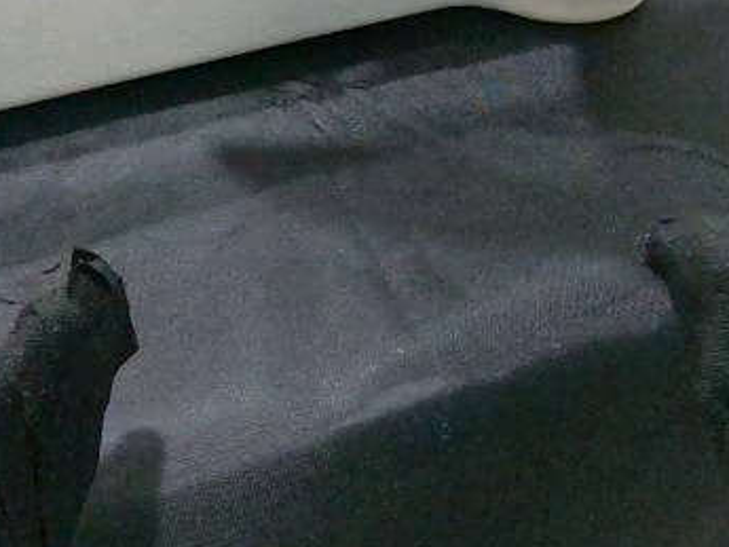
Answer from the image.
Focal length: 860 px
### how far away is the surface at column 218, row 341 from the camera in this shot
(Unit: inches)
6.5 in or so.

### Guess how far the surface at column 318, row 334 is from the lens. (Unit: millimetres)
167 mm or so.

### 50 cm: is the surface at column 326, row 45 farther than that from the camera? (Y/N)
N

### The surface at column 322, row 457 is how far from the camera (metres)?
Around 0.152 m.

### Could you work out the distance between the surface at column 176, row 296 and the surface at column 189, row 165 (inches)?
The distance is about 1.5 in.

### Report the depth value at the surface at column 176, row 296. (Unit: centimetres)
16.9 cm, roughly.

